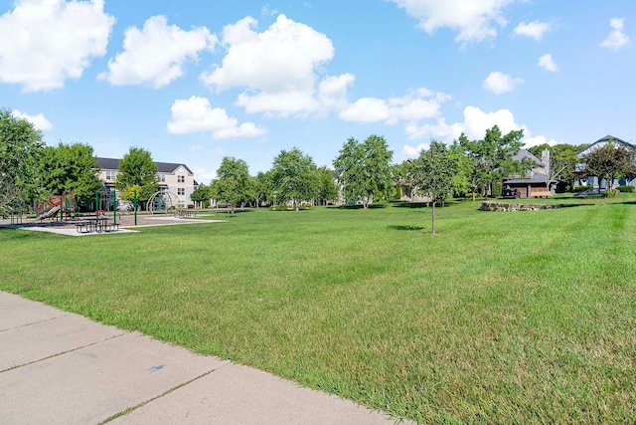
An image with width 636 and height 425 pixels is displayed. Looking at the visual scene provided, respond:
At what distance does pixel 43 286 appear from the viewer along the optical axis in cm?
760

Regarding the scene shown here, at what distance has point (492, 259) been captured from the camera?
8.90 m

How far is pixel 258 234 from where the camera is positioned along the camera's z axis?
18.4m

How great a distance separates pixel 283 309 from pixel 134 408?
2.78 meters

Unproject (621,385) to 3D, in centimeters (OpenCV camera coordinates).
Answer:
(265, 151, 312)

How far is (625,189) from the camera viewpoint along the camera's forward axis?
51.2 metres

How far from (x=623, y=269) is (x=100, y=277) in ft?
36.5

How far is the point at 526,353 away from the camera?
12.4 ft

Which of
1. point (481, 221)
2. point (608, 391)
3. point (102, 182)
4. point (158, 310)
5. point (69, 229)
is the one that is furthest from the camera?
point (102, 182)

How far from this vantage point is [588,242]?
1045 centimetres

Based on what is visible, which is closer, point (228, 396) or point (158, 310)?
point (228, 396)

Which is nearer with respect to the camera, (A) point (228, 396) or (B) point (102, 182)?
(A) point (228, 396)

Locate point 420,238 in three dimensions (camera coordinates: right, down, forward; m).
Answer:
(4.00, 1.00, 13.90)

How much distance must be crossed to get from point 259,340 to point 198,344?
2.42ft

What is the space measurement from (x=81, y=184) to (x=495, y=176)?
63.2 meters

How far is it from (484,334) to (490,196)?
6199cm

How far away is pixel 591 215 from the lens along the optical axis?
62.9ft

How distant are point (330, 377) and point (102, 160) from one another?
83978 millimetres

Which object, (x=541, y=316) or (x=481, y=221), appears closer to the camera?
(x=541, y=316)

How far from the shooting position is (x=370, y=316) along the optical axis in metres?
5.20

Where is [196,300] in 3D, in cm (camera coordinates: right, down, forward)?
(-214, 154, 629)

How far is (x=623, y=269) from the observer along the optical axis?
6973mm

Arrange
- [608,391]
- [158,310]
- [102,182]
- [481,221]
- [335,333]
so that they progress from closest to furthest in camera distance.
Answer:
[608,391] < [335,333] < [158,310] < [481,221] < [102,182]
